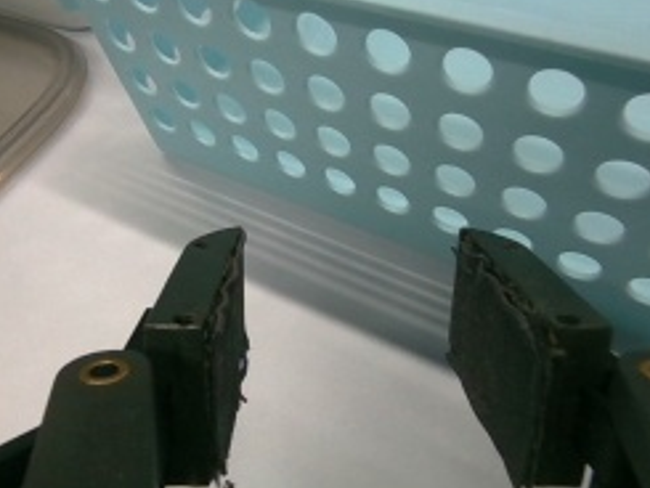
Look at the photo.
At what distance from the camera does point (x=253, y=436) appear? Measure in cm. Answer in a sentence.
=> I'd say 13.8 cm.
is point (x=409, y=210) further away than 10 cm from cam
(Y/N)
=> Y.
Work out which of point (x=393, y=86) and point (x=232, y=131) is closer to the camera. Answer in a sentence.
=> That's point (x=393, y=86).
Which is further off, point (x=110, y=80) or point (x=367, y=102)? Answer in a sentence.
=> Point (x=110, y=80), it's more distant.
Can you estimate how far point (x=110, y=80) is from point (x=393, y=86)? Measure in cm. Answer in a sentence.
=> It's about 14.6 cm.
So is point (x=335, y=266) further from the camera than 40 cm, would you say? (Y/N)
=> N.
